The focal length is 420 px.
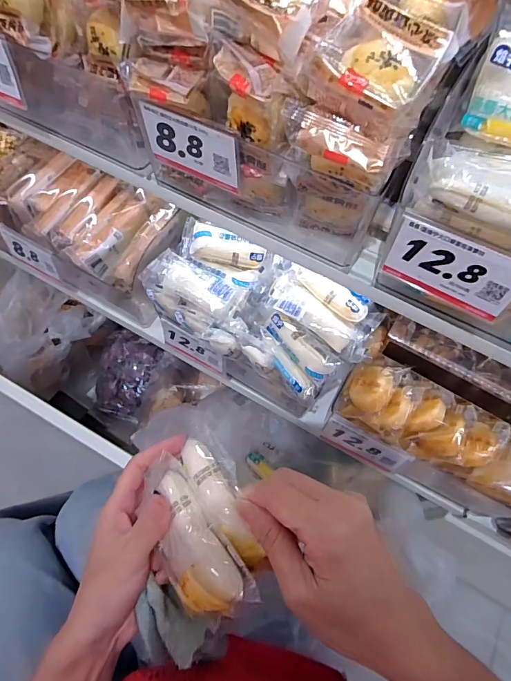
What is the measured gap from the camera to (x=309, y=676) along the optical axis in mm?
394

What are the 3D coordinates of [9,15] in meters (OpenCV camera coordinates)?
(-0.217, -0.286, 0.367)

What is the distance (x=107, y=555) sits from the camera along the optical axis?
1.005 ft

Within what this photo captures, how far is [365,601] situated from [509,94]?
0.377 metres

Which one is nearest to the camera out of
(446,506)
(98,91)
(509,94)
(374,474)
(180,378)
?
(509,94)

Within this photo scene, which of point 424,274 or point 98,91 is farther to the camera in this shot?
point 98,91

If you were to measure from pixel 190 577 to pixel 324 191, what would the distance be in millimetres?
299

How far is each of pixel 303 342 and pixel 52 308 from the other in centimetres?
57.5

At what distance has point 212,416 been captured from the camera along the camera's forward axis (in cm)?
58.8

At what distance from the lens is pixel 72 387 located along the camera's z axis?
3.028 ft

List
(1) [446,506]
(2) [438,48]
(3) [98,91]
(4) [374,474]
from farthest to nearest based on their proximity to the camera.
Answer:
(4) [374,474] > (1) [446,506] > (3) [98,91] > (2) [438,48]

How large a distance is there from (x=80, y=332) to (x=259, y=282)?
456mm

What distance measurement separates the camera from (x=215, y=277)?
497 mm

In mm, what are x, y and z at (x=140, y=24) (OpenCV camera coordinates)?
(-88, -242, 319)

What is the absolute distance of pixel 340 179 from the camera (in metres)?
0.316

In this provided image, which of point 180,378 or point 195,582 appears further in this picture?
point 180,378

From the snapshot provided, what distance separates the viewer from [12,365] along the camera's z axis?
725 millimetres

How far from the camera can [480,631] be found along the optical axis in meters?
0.814

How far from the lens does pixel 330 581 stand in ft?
0.748

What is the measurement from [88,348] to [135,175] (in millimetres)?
547

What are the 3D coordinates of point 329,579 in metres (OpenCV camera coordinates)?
(0.040, 0.131, 0.229)

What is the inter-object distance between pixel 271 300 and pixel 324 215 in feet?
0.381

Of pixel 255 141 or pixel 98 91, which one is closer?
pixel 255 141
